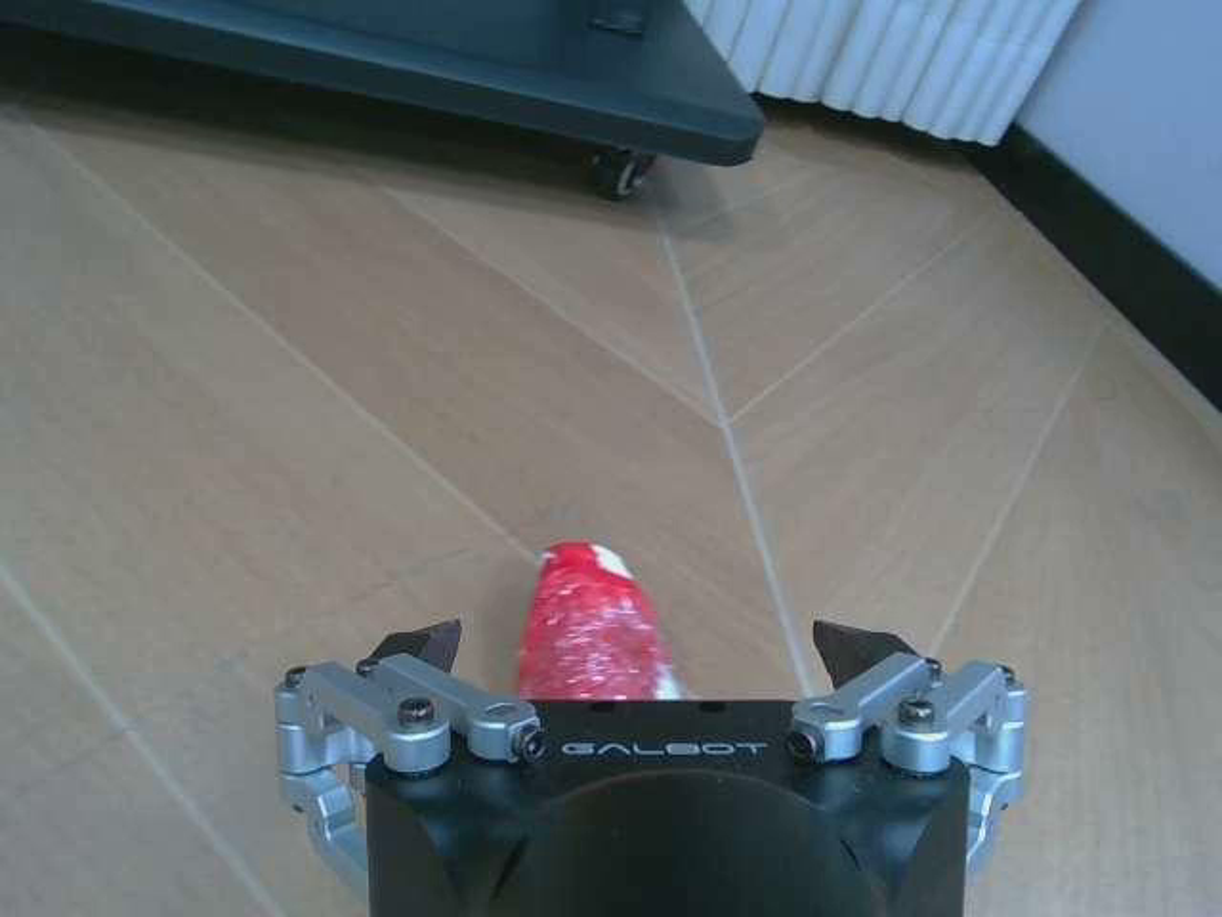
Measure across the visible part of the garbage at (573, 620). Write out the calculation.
True size ≈ 4.6 cm
Opposite edges: (526, 620), (657, 620)
Size in pixels = 657 - 526 = 131 px
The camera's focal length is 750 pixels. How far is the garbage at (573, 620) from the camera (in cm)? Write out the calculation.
Depth = focal length * true size / size in pixels = 750 * 4.6 / 131 = 26.3 cm
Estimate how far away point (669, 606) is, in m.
0.320
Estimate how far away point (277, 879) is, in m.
0.211
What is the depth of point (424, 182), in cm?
51.7
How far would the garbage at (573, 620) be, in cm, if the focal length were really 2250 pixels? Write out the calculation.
Depth = focal length * true size / size in pixels = 2250 * 4.6 / 131 = 79.0 cm
